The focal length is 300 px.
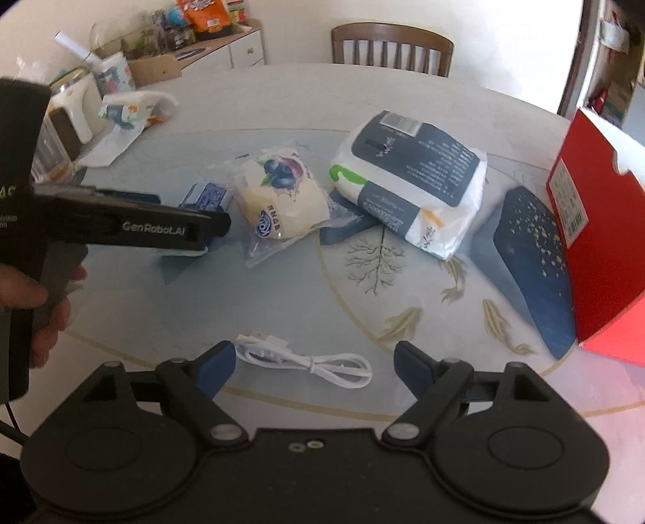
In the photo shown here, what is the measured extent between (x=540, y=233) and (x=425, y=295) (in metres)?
0.149

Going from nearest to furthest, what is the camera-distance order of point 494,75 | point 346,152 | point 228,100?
point 346,152 → point 228,100 → point 494,75

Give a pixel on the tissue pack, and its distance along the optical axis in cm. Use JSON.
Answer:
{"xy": [411, 177], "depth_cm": 20.5}

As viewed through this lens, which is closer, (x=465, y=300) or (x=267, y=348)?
(x=267, y=348)

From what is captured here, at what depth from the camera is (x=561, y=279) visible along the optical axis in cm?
19.1

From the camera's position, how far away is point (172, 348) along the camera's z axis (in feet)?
0.573

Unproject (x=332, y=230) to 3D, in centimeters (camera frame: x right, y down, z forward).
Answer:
(1.2, -3.4, 22.7)

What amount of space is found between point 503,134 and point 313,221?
335 mm

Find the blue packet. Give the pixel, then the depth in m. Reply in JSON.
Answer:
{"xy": [206, 198], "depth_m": 0.230}

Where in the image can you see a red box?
(601, 226)

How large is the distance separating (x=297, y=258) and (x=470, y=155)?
0.482 ft

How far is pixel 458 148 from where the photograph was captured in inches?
7.14

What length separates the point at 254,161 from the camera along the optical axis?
20.9cm

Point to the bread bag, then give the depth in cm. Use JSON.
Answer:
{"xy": [282, 194], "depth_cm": 19.6}

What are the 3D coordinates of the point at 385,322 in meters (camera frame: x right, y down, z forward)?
(0.042, 0.029, 0.181)

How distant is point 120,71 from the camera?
1.529 ft

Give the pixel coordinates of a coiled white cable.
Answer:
[306,361]

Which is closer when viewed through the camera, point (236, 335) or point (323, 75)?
point (236, 335)

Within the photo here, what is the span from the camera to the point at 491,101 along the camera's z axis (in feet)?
1.317

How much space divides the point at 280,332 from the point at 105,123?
0.557 meters

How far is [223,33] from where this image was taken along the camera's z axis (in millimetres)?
761

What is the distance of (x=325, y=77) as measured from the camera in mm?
442

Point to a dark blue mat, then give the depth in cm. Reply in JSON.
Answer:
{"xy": [528, 258], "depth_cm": 20.4}
